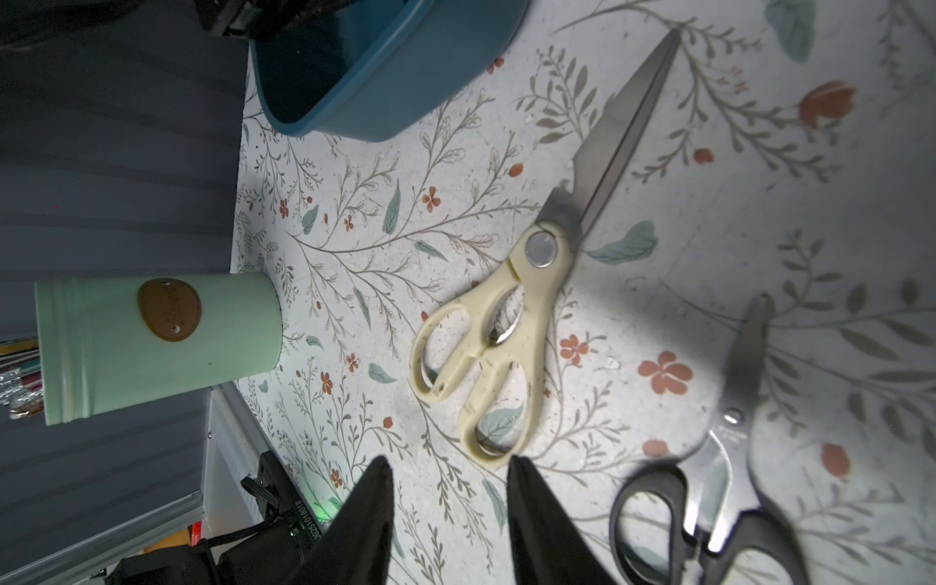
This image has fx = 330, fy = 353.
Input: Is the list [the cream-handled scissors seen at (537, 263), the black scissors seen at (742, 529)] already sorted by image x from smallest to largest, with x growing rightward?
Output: Yes
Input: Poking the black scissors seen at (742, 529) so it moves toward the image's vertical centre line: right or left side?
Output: Right
